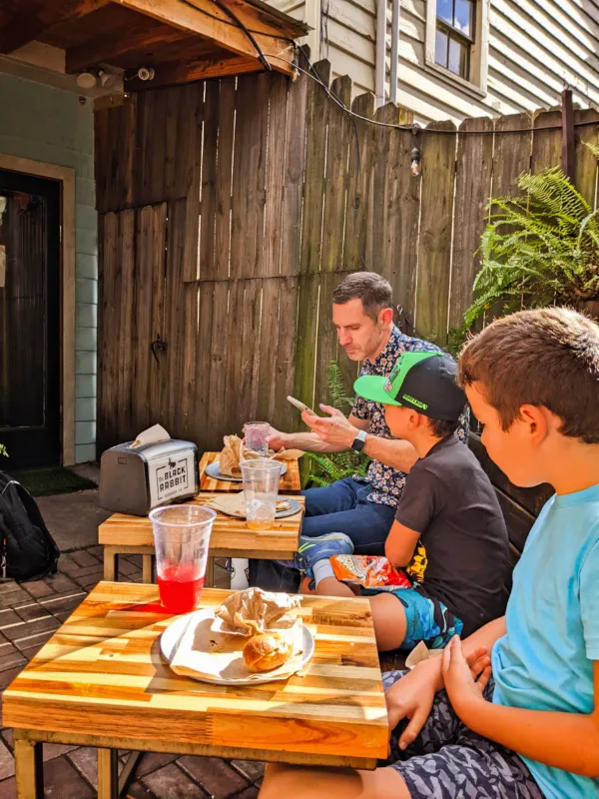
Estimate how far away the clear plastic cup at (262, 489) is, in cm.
196.3
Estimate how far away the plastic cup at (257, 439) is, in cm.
291.0
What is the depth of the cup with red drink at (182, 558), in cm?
138.6
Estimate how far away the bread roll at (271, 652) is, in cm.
114.7
